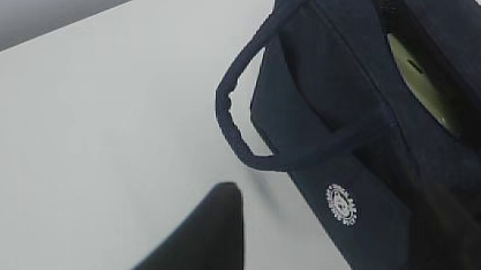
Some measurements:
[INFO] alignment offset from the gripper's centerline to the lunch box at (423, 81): 72 mm right / 77 mm down
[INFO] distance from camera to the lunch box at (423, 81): 400 mm
